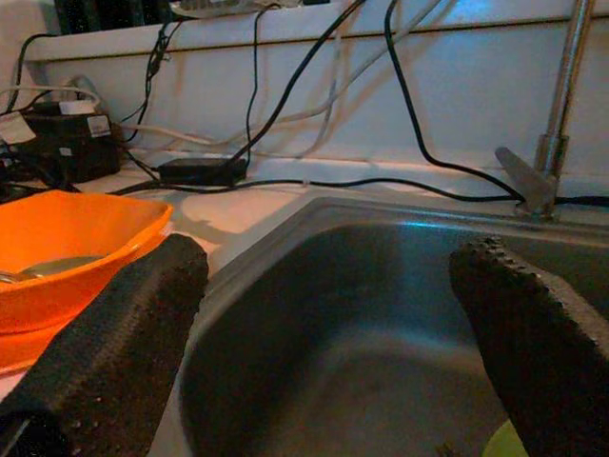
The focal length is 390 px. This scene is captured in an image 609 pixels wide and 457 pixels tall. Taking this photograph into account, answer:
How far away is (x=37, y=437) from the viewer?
0.051 m

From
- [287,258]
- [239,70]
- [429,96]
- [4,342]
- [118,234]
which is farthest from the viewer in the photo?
[239,70]

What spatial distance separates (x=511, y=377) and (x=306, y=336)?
0.364 m

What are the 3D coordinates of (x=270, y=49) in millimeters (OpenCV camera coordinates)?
(-46, -236, 520)

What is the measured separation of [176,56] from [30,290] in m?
0.492

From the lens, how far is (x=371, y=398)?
1.372 feet

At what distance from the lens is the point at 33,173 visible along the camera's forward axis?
616 millimetres

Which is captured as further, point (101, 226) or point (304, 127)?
point (304, 127)

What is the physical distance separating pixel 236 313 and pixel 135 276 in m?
0.244

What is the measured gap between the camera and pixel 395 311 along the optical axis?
47.1 centimetres

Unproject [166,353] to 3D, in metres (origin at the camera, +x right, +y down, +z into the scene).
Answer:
(-0.027, 0.025, 0.074)

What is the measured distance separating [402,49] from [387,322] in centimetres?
32.9

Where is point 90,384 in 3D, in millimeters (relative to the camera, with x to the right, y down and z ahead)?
(-31, 23, 55)

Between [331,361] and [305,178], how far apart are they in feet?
0.854

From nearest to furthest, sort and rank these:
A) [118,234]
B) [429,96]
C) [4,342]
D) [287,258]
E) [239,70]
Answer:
[4,342] → [118,234] → [287,258] → [429,96] → [239,70]

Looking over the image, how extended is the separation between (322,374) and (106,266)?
0.291m

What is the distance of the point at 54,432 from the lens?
0.166ft

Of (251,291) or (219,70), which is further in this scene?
(219,70)

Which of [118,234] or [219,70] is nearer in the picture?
[118,234]

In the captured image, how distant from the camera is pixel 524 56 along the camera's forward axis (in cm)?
40.6

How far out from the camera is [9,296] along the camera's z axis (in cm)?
19.9

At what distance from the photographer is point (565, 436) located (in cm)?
6.5

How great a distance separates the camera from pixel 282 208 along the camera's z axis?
1.612 feet
